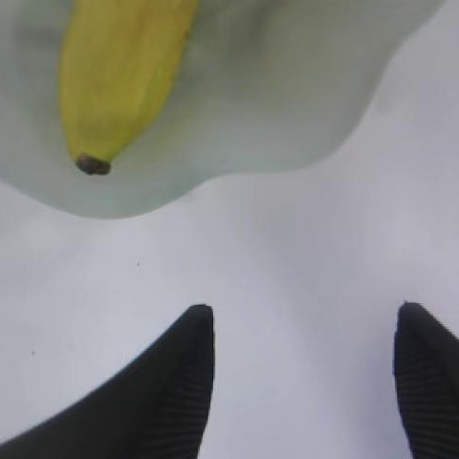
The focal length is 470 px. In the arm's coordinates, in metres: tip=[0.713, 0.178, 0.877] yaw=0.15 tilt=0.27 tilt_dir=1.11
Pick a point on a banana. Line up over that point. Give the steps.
Banana: at (120, 71)
Spot straight below the gripper: (269, 250)
Gap right in the picture: about -0.050 m
Gap up in the picture: about 0.070 m
Picture right, in the arm's axes = (cos(yaw), sin(yaw)) = (cos(0.15), sin(0.15)) = (0.989, 0.149)
Picture up, in the arm's axes = (-sin(yaw), cos(yaw)) = (-0.149, 0.989)
Move = gap right * picture right + gap up * picture up = -0.050 * (0.989, 0.149) + 0.070 * (-0.149, 0.989) = (-0.060, 0.062) m
Target = tip + move = (0.713, 0.178) + (-0.060, 0.062) = (0.653, 0.240) m
Distance to move = sqrt((-0.060)^2 + 0.062^2) = 0.086 m
Lined up to begin with (within 0.02 m)? 0.086 >= 0.02, so no
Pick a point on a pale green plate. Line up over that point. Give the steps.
Pale green plate: at (277, 87)
Spot straight below the gripper: (269, 250)
Gap right in the picture: about 0.003 m
Gap up in the picture: about 0.072 m
Picture right, in the arm's axes = (cos(yaw), sin(yaw)) = (cos(0.15), sin(0.15)) = (0.989, 0.149)
Picture up, in the arm's axes = (-sin(yaw), cos(yaw)) = (-0.149, 0.989)
Move = gap right * picture right + gap up * picture up = 0.003 * (0.989, 0.149) + 0.072 * (-0.149, 0.989) = (-0.008, 0.072) m
Target = tip + move = (0.713, 0.178) + (-0.008, 0.072) = (0.705, 0.250) m
Distance to move = sqrt((-0.008)^2 + 0.072^2) = 0.072 m
Lined up to begin with (within 0.02 m)? 0.072 >= 0.02, so no
